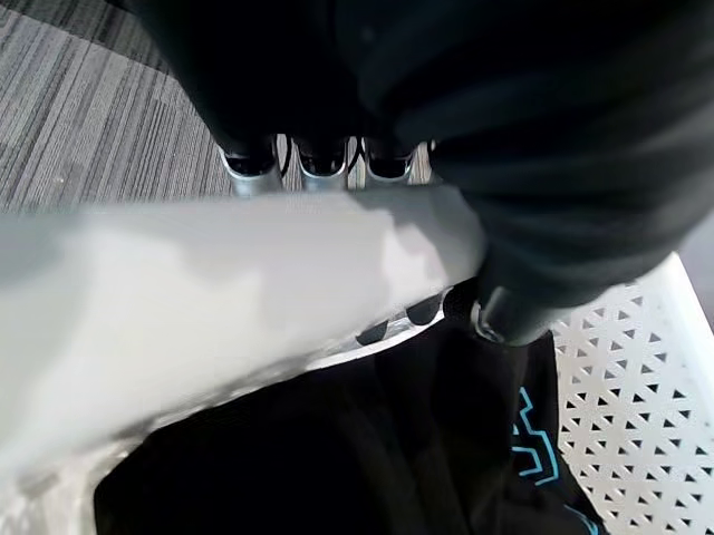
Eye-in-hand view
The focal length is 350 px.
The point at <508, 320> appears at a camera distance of 9.2 centimetres.
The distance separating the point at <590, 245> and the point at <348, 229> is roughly 4.4 centimetres.
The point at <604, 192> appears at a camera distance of 5.2 centimetres.
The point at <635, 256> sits 6.2 centimetres from the camera.
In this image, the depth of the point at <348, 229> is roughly 6.9 centimetres.
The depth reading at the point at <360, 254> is 7.0 centimetres.
